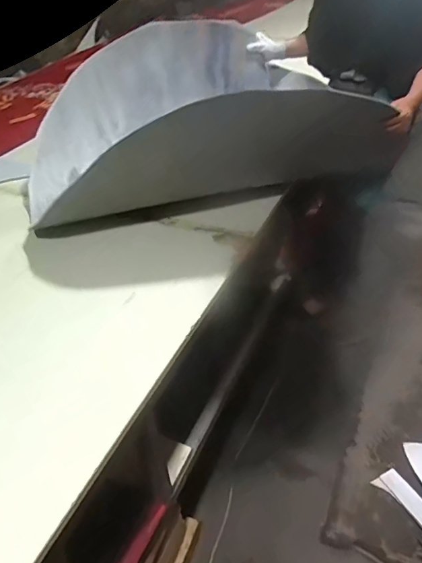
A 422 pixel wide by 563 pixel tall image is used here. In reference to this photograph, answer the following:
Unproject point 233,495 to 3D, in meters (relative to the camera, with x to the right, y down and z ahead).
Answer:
(0.068, 0.655, 1.307)

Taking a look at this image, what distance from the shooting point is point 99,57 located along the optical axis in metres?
1.35

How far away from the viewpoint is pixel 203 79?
1499mm

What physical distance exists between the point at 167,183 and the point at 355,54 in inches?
36.39

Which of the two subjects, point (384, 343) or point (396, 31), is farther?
point (384, 343)

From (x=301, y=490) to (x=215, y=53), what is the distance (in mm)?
1446

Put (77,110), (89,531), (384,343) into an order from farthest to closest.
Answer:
1. (384,343)
2. (77,110)
3. (89,531)

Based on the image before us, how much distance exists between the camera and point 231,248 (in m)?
1.14

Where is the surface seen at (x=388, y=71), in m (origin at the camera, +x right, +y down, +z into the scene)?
(0.587, -0.692, 1.438)

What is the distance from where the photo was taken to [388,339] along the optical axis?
5.528ft

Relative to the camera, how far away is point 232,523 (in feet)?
4.14

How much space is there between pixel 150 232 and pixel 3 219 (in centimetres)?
48.9

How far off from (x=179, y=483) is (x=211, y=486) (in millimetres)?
294

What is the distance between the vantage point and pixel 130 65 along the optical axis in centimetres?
140.6

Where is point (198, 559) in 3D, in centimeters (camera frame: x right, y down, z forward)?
(-3.6, 77.2, 117.9)

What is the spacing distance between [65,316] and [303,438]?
89.5 cm

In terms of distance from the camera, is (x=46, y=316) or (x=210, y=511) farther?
(x=210, y=511)

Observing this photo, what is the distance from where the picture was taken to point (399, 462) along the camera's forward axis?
1421 mm

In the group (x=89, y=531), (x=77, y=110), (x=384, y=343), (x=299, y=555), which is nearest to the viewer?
(x=89, y=531)

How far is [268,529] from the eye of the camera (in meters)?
1.27

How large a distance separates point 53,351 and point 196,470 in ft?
2.11

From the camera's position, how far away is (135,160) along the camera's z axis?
985mm

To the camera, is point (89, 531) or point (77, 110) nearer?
point (89, 531)
